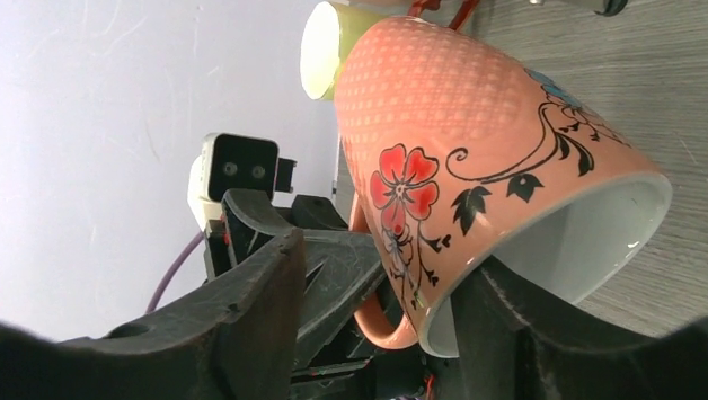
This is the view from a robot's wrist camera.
Q: Give the depth of the surface at (105, 94) relative to the camera.
A: Approx. 59.7cm
Q: Which is the far one, the surface at (60, 264) or the surface at (610, 286)?
A: The surface at (60, 264)
Q: How much distance separates the camera from the surface at (658, 330)?
A: Approx. 27.2cm
Q: Can you tell how far the surface at (546, 258) is from the camera?
A: Approx. 16.3cm
Q: In this picture, how far from the camera is the surface at (76, 142)?
A: Approx. 59.4cm
Q: In three-dimensional space, how far apart are the surface at (546, 258) and the surface at (76, 142)?
A: Approx. 59.0cm
